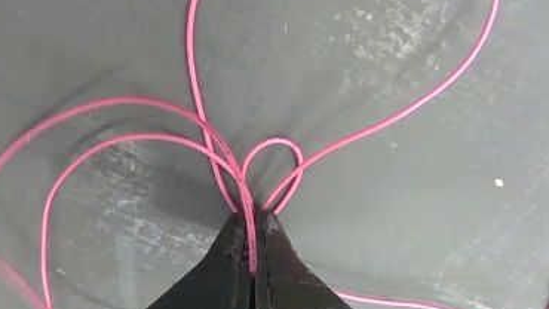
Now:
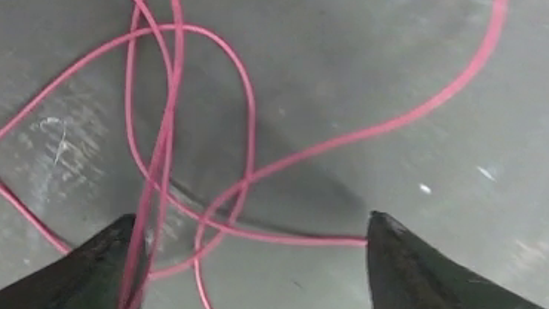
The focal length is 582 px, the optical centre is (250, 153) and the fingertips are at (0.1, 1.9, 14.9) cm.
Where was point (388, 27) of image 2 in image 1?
[424, 39]
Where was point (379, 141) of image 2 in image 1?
[442, 150]
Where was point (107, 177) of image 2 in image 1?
[187, 242]
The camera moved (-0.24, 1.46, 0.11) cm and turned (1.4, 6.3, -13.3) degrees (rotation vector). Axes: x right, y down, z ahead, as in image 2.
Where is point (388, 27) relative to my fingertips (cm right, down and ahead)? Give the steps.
Same point in image 1: (424, 39)
Lens distortion: small
With the camera's turn undone = (424, 39) rotated by (-1.4, -6.3, 13.3) degrees = (375, 91)
Parallax in y = 91 − 27 = 64 px
Pixels from centre = 91 − 153 = -62 px
Depth = (focal length × move down − pixels from centre × move ahead) ÷ parallax = (582 × 1.46 − (-62) × 0.11) ÷ 64 = (849.72 − (-6.82)) ÷ 64 = 856.54 ÷ 64 = 13.4 cm
Right of the camera = (x − centre x) × depth ÷ focal length = (388 − 250) × 13.4 ÷ 582 = 3.2 cm
Down from the camera = (y − centre y) × depth ÷ focal length = (27 − 153) × 13.4 ÷ 582 = -2.9 cm
Offset = (right, down, depth) − fingertips = (3.2, -2.9, 13.4) − (0.1, 1.9, 14.9) = (3.1, -4.8, -1.5) cm
Would closing now pinch that exact spot? no
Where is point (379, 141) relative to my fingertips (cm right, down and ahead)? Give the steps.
Same point in image 1: (442, 150)
Lens distortion: small
With the camera's turn undone = (442, 150) rotated by (-1.4, -6.3, 13.3) degrees = (368, 200)
Parallax in y = 200 − 141 = 59 px
Pixels from centre = 200 − 153 = 47 px
Depth = (focal length × move down − pixels from centre × move ahead) ÷ parallax = (582 × 1.46 − 47 × 0.11) ÷ 59 = (849.72 − 5.17) ÷ 59 = 844.55 ÷ 59 = 14.3 cm
Right of the camera = (x − centre x) × depth ÷ focal length = (379 − 250) × 14.3 ÷ 582 = 3.2 cm
Down from the camera = (y − centre y) × depth ÷ focal length = (141 − 153) × 14.3 ÷ 582 = -0.3 cm
Offset = (right, down, depth) − fingertips = (3.2, -0.3, 14.3) − (0.1, 1.9, 14.9) = (3.1, -2.2, -0.6) cm
Would closing now pinch that exact spot? no
